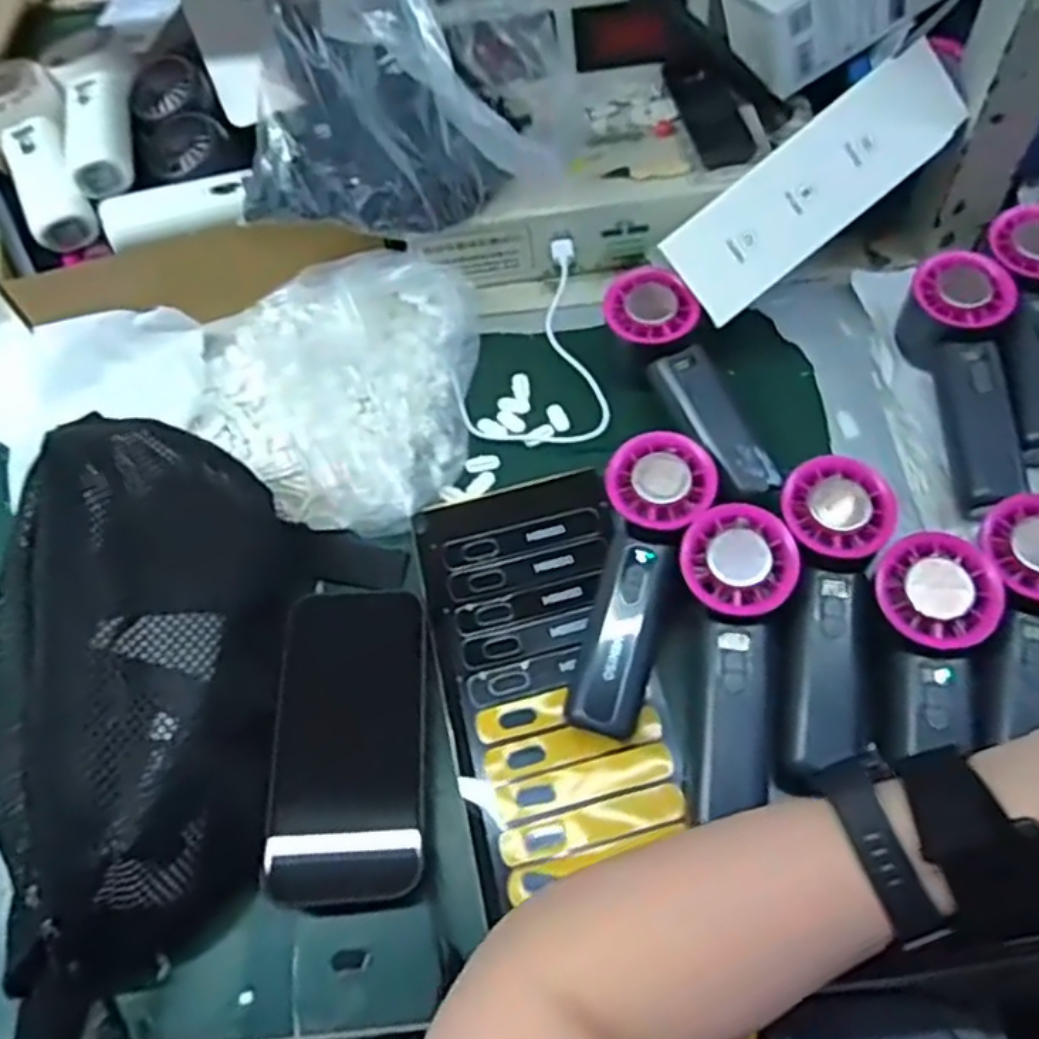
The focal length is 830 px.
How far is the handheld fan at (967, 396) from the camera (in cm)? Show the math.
Endpoints: (955, 251), (967, 516)
True span ≈ 15.7 cm
Span in pixels = √((967 − 955)² + (516 − 251)²) = 265 px
Distance = focal length × true span / span in pixels = 830 × 15.7 / 265 = 49.2 cm
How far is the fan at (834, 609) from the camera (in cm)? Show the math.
Endpoints: (839, 455), (836, 764)
True span ≈ 15.6 cm
Span in pixels = √((839 − 836)² + (764 − 455)²) = 309 px
Distance = focal length × true span / span in pixels = 830 × 15.6 / 309 = 41.9 cm
